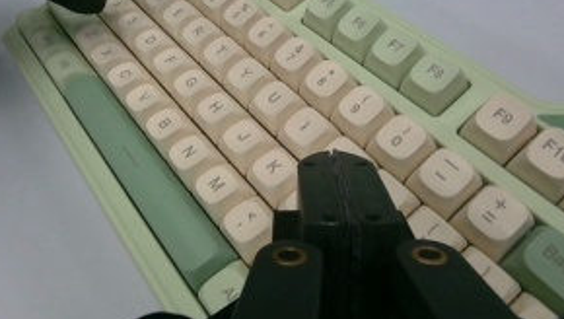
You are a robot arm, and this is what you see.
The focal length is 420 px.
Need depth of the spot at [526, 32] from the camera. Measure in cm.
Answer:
19.9 cm
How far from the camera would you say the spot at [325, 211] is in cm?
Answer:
7.7 cm
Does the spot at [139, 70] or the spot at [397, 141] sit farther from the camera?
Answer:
the spot at [139, 70]
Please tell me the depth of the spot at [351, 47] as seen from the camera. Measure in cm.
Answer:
16.9 cm
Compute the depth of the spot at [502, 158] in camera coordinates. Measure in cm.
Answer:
13.4 cm
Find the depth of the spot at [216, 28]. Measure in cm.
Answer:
19.2 cm
